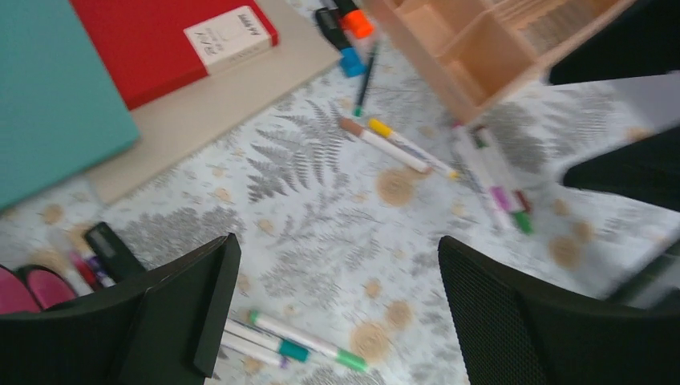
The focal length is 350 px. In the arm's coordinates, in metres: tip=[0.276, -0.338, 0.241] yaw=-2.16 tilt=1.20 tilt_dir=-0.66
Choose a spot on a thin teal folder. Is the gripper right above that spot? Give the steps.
Thin teal folder: at (66, 124)
Where the gripper would land: (300, 281)
Error right in the picture ≈ -0.242 m
Error up in the picture ≈ 0.145 m
Picture right, in the arm's axes = (cos(yaw), sin(yaw)) = (cos(-2.16), sin(-2.16)) = (-0.556, -0.831)
Picture up, in the arm's axes = (-sin(yaw), cos(yaw)) = (0.831, -0.556)
Move = error right × picture right + error up × picture up = -0.242 × (-0.556, -0.831) + 0.145 × (0.831, -0.556) = (0.255, 0.120) m
Target = tip + move = (0.276, -0.338) + (0.255, 0.120) = (0.531, -0.218) m
Distance to move = √(0.255² + 0.120²) = 0.282 m
Lined up (within 0.02 m)? 0.282 ≥ 0.02, so no
